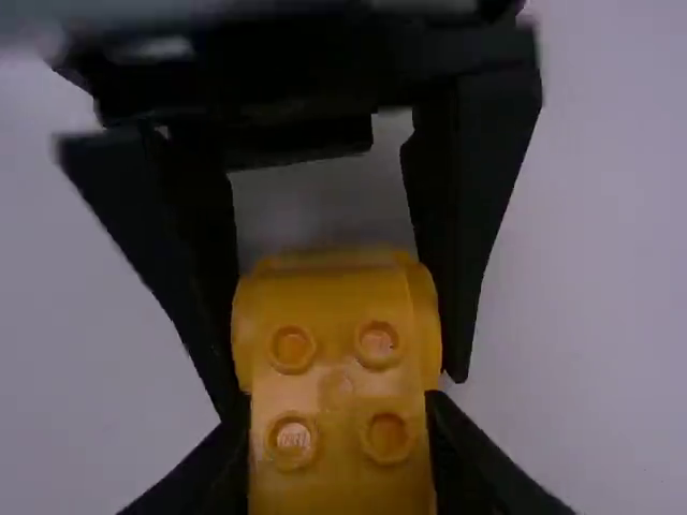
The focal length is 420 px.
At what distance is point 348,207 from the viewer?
0.162 meters

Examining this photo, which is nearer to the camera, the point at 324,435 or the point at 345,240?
the point at 324,435

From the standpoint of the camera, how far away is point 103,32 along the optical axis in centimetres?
8.2

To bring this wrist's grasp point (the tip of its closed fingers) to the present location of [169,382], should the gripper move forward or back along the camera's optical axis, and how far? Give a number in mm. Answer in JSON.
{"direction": "forward", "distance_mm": 41}

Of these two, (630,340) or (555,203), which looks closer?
(630,340)

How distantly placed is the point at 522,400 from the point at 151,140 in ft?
0.410

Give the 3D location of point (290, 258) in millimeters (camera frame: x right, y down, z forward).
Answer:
(-13, -1, 99)

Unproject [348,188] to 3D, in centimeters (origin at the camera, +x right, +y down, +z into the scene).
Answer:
(0.1, -2.9, 16.5)

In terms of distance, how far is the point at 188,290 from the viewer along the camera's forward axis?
0.094 metres

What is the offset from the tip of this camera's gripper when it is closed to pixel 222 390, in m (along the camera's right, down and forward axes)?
(-0.031, -0.003, 0.010)

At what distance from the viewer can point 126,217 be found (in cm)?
8.6

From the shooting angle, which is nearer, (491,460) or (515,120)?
(491,460)

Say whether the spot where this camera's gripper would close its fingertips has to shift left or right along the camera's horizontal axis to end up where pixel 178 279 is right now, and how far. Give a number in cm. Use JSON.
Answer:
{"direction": "left", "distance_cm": 3.7}

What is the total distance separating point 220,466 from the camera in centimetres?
6.4

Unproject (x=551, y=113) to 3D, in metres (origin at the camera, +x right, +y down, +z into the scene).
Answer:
(0.088, -0.064, 0.178)

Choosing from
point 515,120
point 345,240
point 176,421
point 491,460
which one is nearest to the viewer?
point 491,460

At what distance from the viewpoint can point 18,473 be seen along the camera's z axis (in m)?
0.126

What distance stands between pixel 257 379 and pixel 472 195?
0.059 meters

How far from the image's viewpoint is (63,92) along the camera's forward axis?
19.1 cm

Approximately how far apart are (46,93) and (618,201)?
25.0 centimetres

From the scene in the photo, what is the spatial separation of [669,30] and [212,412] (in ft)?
0.847

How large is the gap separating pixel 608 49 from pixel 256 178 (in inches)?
6.77

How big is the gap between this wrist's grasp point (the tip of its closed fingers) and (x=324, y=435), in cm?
2.0

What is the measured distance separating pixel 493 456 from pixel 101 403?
4.89 inches

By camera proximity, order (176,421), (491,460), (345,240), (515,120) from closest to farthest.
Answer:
(491,460) < (515,120) < (176,421) < (345,240)

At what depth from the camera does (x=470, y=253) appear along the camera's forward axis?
0.097 metres

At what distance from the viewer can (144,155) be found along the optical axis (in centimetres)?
8.2
